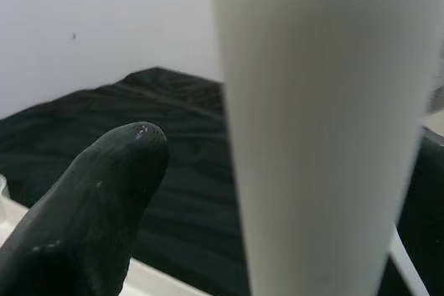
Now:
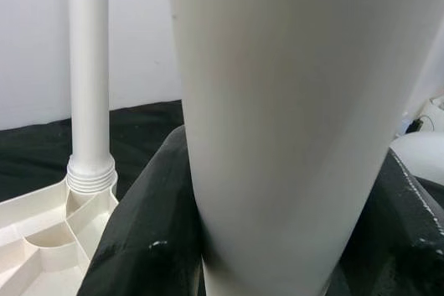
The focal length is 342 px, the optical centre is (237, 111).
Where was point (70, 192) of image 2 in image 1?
out of view
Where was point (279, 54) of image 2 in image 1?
out of view
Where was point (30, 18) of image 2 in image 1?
out of view
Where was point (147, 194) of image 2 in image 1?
on the gripper
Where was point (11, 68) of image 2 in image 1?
out of view
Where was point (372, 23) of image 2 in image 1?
out of view
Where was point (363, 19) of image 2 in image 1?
out of view
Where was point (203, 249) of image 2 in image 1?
on the gripper
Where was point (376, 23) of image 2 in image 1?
out of view
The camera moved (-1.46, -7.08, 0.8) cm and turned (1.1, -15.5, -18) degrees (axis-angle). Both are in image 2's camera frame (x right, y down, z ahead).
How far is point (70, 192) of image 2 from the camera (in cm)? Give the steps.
Same point in image 1: out of view, so can't triangulate
Estimated depth ≈ 42.3 cm
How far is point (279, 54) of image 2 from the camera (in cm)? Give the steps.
Same point in image 1: out of view, so can't triangulate
Estimated depth ≈ 5.0 cm
